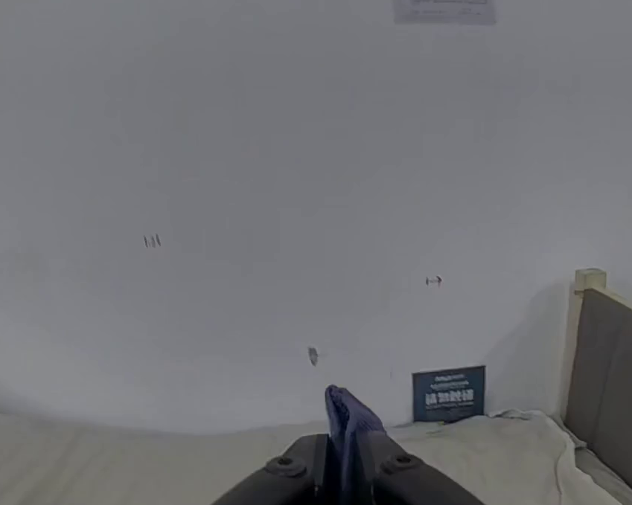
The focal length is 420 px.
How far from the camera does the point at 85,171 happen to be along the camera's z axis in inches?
33.55

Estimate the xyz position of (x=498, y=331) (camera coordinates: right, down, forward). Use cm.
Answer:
(40.4, 17.7, 87.2)

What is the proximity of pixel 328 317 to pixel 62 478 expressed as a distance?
676mm

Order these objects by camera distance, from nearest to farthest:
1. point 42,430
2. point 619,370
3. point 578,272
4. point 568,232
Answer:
point 619,370 < point 578,272 < point 568,232 < point 42,430

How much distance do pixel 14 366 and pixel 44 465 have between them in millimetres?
349

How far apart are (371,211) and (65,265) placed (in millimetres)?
718

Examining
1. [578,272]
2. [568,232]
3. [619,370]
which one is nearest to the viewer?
[619,370]

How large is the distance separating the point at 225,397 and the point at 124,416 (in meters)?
0.29

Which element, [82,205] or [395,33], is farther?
[82,205]

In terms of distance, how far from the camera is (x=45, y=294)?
2.993ft

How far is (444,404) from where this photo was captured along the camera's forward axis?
907 millimetres

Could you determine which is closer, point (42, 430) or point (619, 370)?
point (619, 370)

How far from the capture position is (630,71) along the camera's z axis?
0.74 metres

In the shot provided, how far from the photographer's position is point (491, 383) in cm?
89.4

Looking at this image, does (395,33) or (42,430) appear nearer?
(395,33)

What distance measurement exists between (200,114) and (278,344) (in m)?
0.51

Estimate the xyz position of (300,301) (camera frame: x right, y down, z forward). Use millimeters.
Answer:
(-33, 103, 881)

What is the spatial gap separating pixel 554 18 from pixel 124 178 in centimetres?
100.1

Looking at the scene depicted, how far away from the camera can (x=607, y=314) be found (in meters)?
0.64

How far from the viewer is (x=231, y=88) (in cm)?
80.7

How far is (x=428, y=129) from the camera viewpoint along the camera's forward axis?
2.635 feet

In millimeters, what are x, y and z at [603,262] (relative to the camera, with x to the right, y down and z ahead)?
(664, 24, 830)

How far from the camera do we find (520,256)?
33.06 inches
